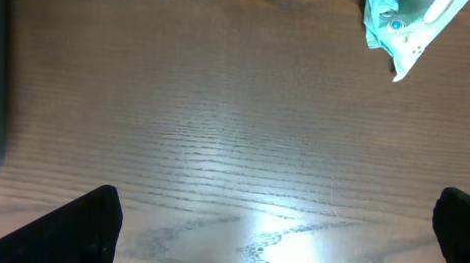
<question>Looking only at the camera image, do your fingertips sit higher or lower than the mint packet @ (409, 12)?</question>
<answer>In the camera image, the fingertips appear lower than the mint packet @ (409, 12).</answer>
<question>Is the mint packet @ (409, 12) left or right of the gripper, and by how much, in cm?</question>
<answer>Close to 9.8cm right.</answer>
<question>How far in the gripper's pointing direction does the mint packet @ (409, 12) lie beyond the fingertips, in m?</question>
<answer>0.169m along the approach axis.</answer>
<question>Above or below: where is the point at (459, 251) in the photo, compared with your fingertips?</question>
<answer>The point at (459, 251) appears below the fingertips in the photo.</answer>
